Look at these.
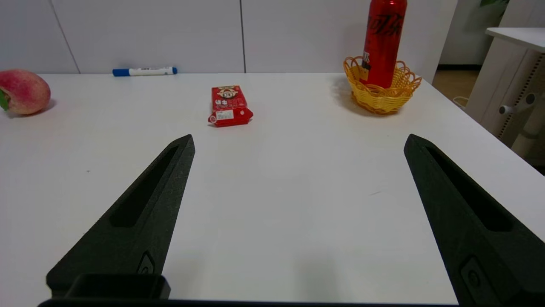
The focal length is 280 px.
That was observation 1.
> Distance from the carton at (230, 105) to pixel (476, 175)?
Approximately 13.3 in.
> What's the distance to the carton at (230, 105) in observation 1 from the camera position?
Its depth is about 16.6 in.
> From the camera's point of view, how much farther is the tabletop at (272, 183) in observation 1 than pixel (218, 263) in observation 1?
Roughly 3.3 in farther from the camera.
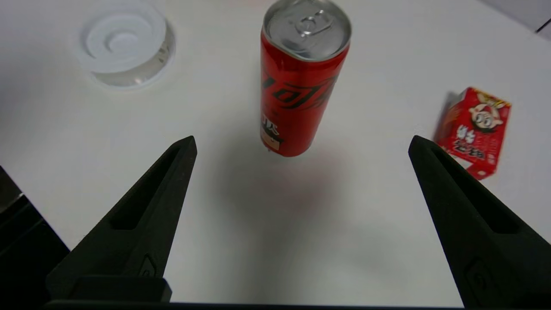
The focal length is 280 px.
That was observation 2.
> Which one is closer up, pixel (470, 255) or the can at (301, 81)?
Pixel (470, 255) is closer.
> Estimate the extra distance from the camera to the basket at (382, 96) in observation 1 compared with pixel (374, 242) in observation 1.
The basket at (382, 96) in observation 1 sits 7.2 in further back.
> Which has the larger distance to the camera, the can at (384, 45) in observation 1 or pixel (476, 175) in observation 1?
My answer is the can at (384, 45) in observation 1.
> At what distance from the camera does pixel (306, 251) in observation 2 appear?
Roughly 10.3 in from the viewpoint.
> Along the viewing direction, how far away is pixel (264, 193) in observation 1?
The depth is 11.9 in.
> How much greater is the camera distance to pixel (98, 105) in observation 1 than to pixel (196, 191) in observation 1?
The gap is 8.0 in.
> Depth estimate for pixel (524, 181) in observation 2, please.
Looks like 11.7 in.
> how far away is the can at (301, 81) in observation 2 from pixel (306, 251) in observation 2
It's about 6.4 in.
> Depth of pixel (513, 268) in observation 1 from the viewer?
Close to 2.4 in.
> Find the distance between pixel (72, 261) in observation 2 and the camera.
Somewhere near 2.5 in.
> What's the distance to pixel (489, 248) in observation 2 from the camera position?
Around 2.7 in.
